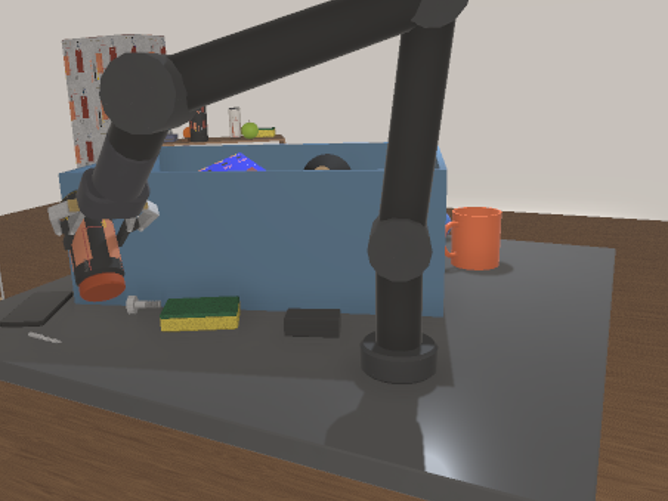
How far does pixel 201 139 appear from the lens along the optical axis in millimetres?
2646

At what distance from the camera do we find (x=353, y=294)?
3.135 ft

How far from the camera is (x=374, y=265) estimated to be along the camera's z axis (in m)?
0.711

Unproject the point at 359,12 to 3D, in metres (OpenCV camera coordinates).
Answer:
(0.025, -0.232, 0.611)

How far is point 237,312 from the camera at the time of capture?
904 millimetres

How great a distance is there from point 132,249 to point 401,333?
477mm

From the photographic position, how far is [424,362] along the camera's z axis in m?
0.740

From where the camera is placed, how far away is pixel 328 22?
601mm

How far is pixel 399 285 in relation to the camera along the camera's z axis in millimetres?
727

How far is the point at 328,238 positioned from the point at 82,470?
1433mm

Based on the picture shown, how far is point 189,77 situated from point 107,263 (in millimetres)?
293

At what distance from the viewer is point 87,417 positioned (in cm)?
221.4

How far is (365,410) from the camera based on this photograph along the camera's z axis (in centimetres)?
68.6

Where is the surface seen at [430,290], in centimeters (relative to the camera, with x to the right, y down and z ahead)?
(14.2, 5.9, 93.9)

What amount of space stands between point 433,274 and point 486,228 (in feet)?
0.866

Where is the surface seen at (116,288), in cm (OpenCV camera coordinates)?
(-27.1, 4.8, 75.8)

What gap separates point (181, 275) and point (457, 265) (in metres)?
0.516
